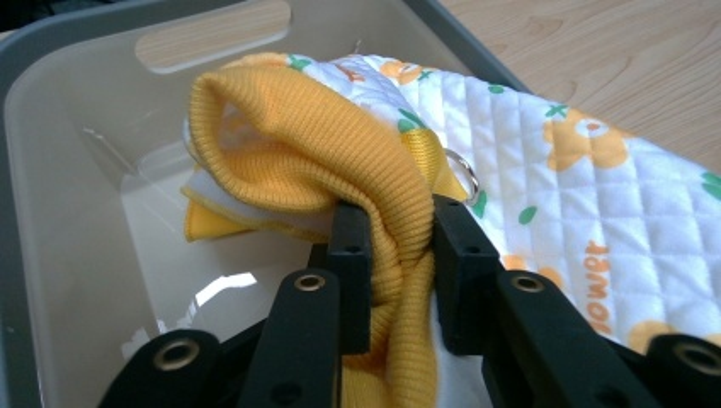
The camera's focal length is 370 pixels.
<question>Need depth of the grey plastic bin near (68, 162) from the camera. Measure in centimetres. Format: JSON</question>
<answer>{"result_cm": 17.1}</answer>
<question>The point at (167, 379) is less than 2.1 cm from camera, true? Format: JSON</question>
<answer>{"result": false}</answer>
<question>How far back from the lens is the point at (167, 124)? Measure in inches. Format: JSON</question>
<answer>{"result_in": 8.6}</answer>
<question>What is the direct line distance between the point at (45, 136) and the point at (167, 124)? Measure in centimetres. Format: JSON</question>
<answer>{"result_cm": 6.5}</answer>
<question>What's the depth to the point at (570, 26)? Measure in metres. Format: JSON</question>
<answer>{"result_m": 0.317}</answer>
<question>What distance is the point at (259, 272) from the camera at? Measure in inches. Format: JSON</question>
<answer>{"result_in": 7.8}</answer>
